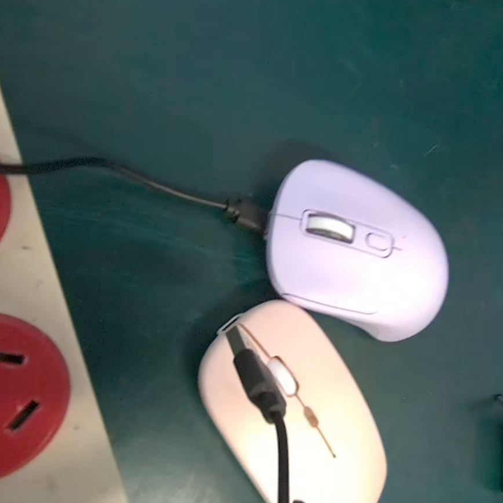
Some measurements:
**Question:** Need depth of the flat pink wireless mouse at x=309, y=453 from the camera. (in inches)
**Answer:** The flat pink wireless mouse at x=309, y=453 sits about 5.7 inches away.

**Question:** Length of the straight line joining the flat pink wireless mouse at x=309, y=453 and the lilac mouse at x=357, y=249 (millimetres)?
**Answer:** Estimated: 74 millimetres.

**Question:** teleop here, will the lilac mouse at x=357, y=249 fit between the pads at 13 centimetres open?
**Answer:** yes

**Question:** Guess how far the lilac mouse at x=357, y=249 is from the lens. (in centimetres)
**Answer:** I'd estimate 15.2 centimetres.

